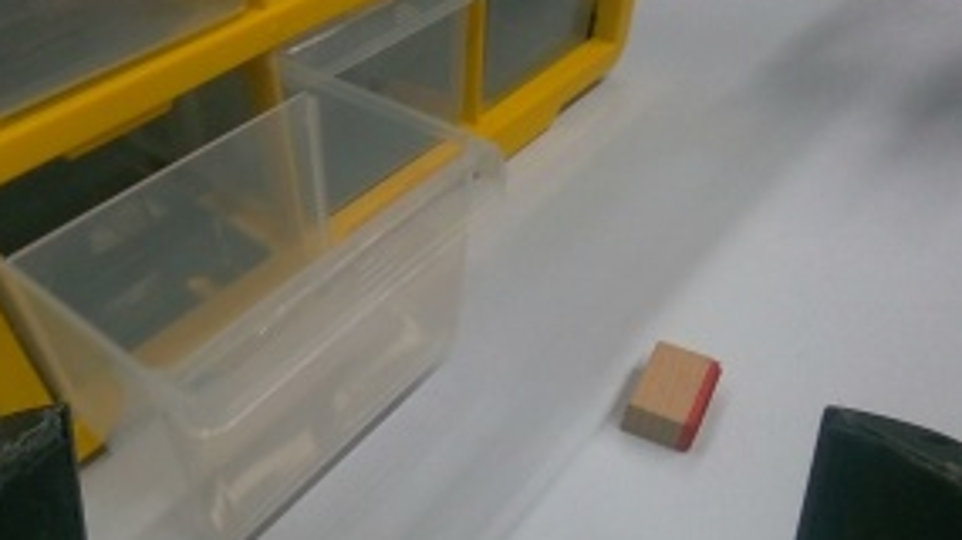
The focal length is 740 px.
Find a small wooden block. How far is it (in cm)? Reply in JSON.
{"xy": [666, 410], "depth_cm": 25.5}
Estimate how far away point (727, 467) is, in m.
0.255
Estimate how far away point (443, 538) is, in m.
0.243
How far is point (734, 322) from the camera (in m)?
0.302
